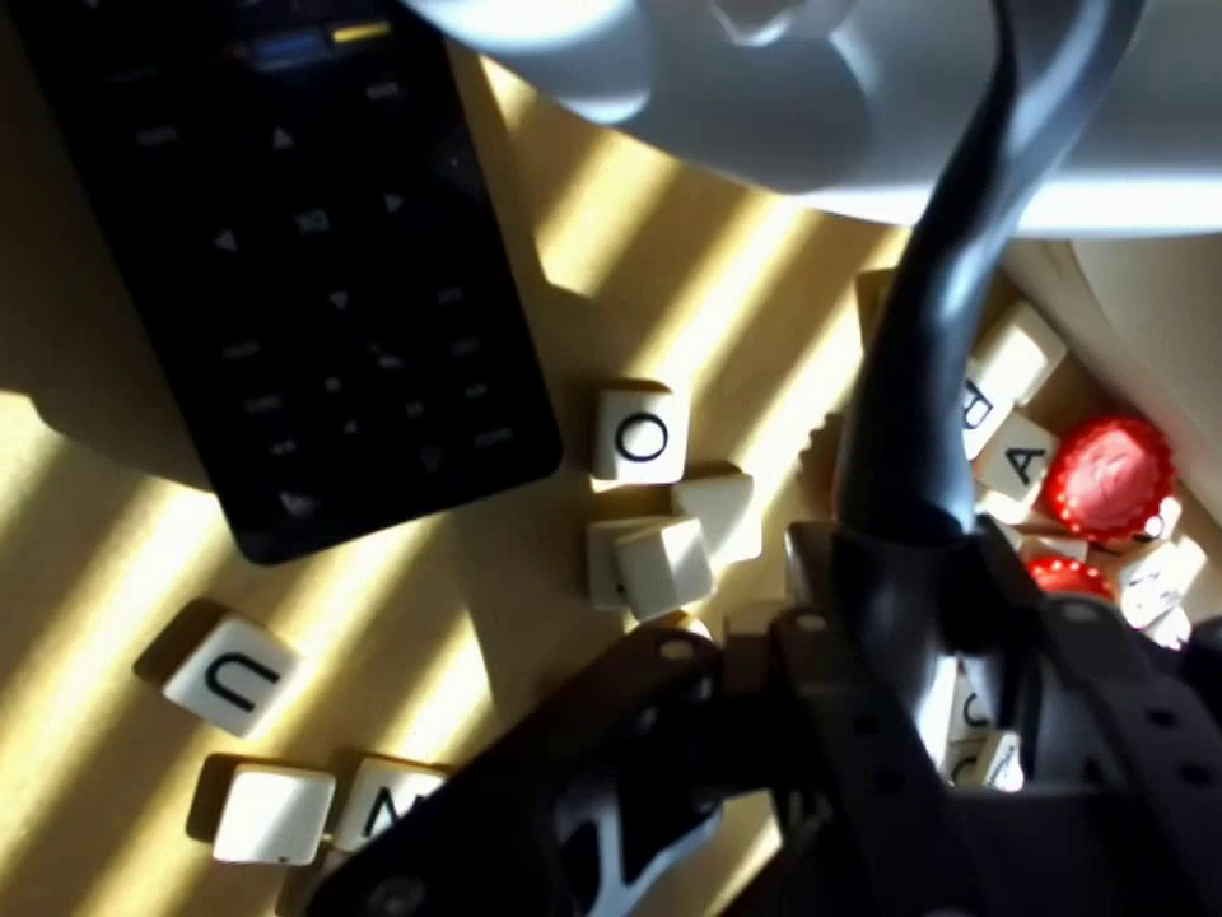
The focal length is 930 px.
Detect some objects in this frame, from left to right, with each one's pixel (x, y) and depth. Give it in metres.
white letter cube: [238, 673]; 0.172 m
white letter cube: [271, 814]; 0.180 m
black remote control: [289, 199]; 0.139 m
white letter cube: [606, 592]; 0.196 m
white letter cube: [642, 434]; 0.191 m
white letter cube: [663, 567]; 0.193 m
white letter cube: [722, 504]; 0.201 m
white letter cube: [982, 412]; 0.223 m
white letter cube: [1015, 359]; 0.224 m
white letter cube: [1017, 457]; 0.230 m
white letter cube: [1032, 548]; 0.238 m
red bottle cap: [1111, 476]; 0.237 m
white letter cube: [1151, 583]; 0.247 m

